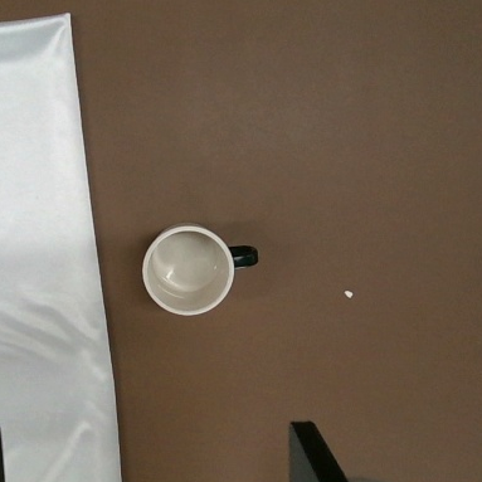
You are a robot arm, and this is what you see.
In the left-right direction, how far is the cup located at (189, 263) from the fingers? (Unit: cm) right by 2.7 cm
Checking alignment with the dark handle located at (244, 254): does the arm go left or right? right
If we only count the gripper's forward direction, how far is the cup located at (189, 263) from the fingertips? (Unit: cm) 42.5 cm
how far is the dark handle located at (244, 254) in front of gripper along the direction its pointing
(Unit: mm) 378 mm
